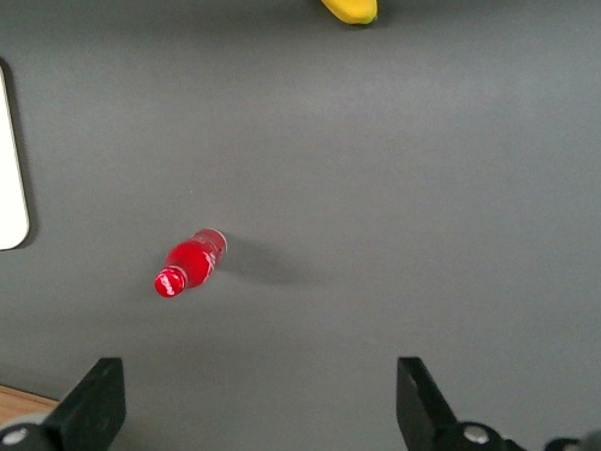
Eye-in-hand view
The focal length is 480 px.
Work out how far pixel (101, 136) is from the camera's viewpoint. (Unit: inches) approximately 23.9 inches
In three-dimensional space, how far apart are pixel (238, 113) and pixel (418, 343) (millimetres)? approximately 387 millimetres
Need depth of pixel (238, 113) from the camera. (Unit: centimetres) approximately 59.8 centimetres
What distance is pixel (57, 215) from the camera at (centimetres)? approximately 62.7 centimetres
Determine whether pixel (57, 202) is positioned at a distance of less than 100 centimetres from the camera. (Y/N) Y
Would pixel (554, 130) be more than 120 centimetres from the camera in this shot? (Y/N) N
